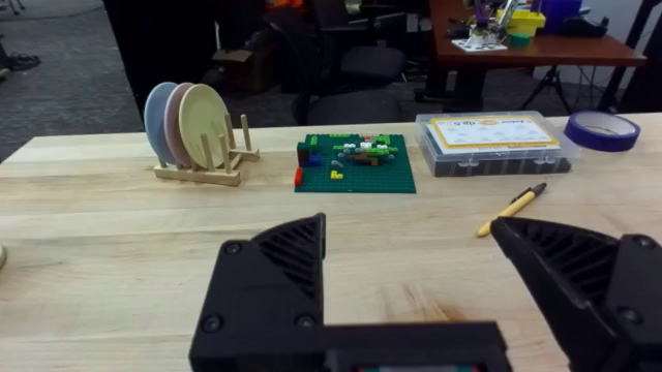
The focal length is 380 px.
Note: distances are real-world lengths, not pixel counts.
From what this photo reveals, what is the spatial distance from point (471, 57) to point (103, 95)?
2.675 m

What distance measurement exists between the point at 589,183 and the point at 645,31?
6.848ft

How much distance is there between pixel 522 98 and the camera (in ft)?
8.439

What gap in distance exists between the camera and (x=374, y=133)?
63.0 centimetres

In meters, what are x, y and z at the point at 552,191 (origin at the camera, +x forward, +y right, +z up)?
(0.494, 0.295, -0.002)

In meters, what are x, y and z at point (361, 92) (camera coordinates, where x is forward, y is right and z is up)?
(1.863, 0.166, 0.483)

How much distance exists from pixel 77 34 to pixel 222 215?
5.027m

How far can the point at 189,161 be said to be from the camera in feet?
1.688

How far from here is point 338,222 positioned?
1.481 ft

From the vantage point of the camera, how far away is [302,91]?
5.233ft

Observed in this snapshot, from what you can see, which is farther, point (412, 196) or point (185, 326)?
point (412, 196)

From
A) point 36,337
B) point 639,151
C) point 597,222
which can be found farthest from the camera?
point 639,151

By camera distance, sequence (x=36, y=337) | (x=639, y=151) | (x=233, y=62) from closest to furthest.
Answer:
1. (x=36, y=337)
2. (x=639, y=151)
3. (x=233, y=62)

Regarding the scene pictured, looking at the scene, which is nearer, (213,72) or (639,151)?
(639,151)

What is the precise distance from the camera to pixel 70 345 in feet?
1.065

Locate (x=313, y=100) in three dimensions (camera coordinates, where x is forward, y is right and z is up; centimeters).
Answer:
(191.9, -7.1, 45.6)

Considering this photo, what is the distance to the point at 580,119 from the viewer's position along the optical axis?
60.8cm

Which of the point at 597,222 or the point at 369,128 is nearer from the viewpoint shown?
the point at 597,222

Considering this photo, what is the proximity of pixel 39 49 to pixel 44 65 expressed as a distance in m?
0.651

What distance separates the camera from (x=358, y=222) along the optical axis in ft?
1.480

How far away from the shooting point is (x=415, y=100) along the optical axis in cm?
259.2

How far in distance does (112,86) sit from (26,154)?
2.797 meters

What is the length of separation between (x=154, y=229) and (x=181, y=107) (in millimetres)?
159
